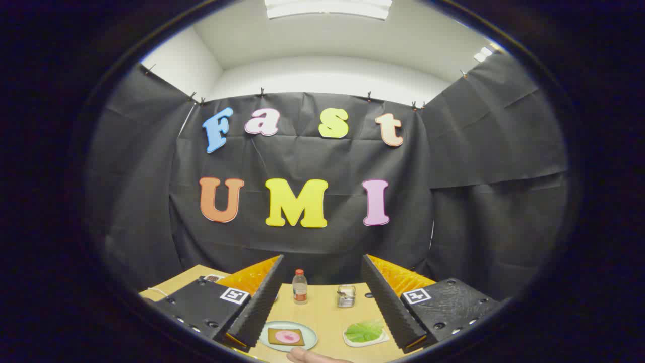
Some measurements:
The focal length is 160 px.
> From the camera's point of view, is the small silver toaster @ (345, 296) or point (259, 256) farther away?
Point (259, 256) is the farther one.
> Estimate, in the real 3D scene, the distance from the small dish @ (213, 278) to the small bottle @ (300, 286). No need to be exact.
About 539mm.
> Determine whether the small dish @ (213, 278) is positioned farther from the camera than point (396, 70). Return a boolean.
False
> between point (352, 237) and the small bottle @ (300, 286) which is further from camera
The more distant is point (352, 237).
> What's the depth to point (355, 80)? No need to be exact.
Roughly 1085mm.
